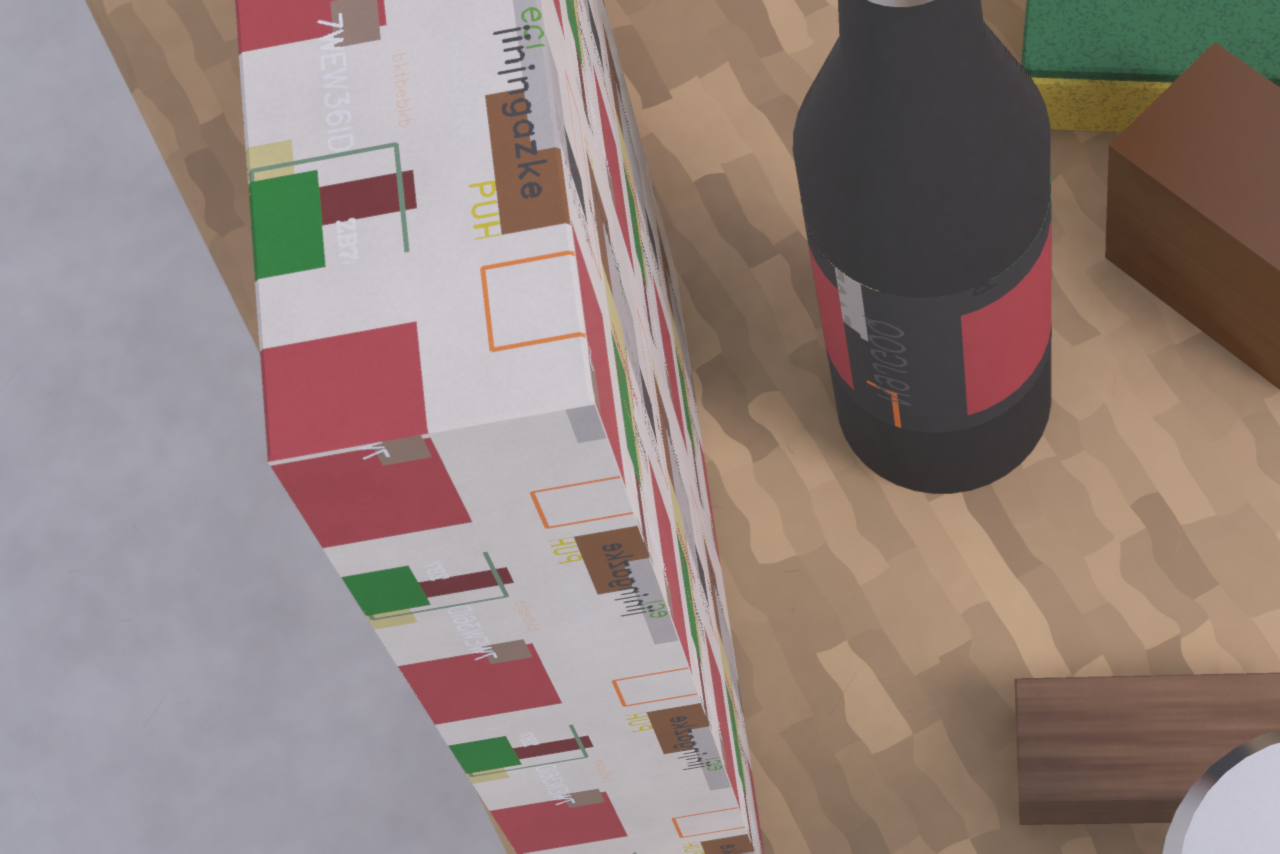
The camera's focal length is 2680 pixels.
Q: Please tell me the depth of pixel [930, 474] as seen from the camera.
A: 28.5 inches
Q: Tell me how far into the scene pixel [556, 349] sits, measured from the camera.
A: 17.0 inches
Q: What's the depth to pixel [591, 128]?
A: 20.9 inches
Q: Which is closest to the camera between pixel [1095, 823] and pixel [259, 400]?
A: pixel [1095, 823]
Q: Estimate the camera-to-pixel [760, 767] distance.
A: 27.9 inches
